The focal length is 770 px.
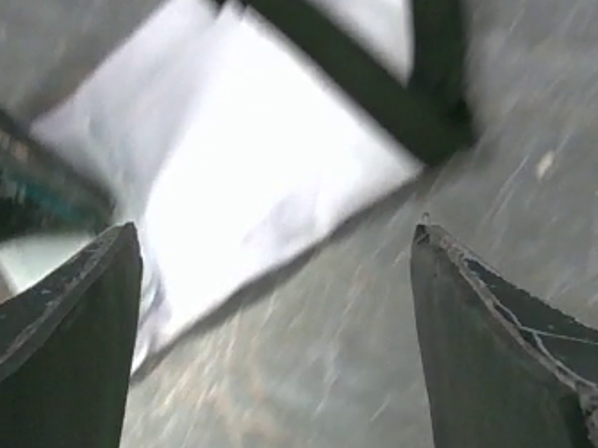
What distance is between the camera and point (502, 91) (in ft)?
0.857

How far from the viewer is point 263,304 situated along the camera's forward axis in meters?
0.263

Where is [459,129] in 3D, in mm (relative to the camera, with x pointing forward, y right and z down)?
(246, 51, -31)

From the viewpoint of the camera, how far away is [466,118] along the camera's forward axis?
25.3 centimetres

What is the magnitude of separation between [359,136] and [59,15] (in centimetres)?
15.0

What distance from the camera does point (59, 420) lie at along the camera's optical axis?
0.096 metres

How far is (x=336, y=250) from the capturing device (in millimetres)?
261

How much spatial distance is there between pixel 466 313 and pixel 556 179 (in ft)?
0.523

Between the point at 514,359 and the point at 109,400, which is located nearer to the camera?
the point at 514,359

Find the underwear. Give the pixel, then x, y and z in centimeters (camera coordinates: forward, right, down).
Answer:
(281, 118), at (25.0, -0.6, -3.5)

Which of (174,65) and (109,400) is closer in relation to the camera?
(109,400)

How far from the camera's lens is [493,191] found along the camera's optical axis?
25.4 centimetres

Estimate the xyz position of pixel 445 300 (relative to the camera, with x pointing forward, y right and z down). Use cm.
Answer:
(11.9, 2.2, 1.1)

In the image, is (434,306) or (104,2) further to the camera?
(104,2)

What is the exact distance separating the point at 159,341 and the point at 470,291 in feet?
0.566

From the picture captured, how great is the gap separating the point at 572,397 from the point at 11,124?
21.0 cm

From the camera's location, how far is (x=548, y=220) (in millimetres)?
248

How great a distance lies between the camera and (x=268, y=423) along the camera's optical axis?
0.254 meters
